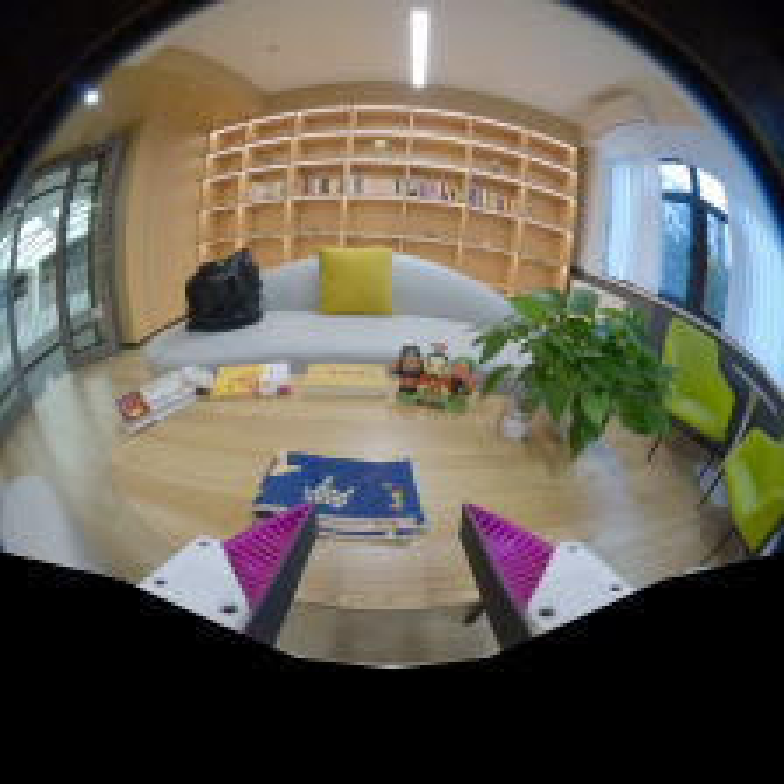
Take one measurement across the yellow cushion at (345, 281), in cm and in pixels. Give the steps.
Real size ~ 36.3 cm
Opposite edges: (320, 281), (390, 281)
Apparent size = 390 - 320 = 70 px
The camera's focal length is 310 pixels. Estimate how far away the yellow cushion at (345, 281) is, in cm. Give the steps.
Depth = focal length * real size / apparent size = 310 * 36.3 / 70 = 160.8 cm
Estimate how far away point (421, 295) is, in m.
1.64
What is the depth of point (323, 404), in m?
0.69
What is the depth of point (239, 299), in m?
1.20
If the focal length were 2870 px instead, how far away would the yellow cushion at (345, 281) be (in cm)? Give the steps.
Depth = focal length * real size / apparent size = 2870 * 36.3 / 70 = 1488.3 cm
